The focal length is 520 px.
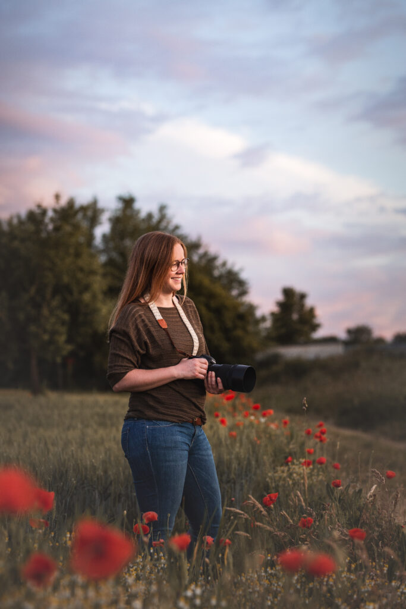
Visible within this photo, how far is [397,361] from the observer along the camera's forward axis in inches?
874

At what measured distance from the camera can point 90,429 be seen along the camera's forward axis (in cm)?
740

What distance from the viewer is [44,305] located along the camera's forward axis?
21.0 metres

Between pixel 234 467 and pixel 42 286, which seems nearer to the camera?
pixel 234 467

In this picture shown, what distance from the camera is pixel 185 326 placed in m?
3.05

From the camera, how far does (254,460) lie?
5.20 metres

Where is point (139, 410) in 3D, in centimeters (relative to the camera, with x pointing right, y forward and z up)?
(-33, 277, -56)

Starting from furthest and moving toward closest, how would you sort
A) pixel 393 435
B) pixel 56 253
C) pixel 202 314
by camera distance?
pixel 202 314 > pixel 56 253 > pixel 393 435

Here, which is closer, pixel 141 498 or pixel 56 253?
pixel 141 498

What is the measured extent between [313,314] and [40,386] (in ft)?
131

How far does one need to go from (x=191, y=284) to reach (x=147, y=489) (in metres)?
26.9

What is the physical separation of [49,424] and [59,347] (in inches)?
487

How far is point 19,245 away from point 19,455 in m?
17.5

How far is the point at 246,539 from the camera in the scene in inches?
124

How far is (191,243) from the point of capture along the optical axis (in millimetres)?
39438

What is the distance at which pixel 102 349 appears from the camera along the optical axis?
2770 cm

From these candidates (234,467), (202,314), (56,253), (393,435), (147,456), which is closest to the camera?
(147,456)

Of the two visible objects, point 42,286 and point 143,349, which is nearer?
point 143,349

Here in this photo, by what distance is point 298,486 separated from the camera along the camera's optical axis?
463 cm

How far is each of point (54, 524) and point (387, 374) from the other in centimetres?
1889

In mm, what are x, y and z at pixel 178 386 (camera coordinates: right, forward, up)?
(-133, 2850, -446)

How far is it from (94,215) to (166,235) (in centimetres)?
3209

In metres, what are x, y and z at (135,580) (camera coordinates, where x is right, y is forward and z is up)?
(-0.27, 2.10, -1.11)
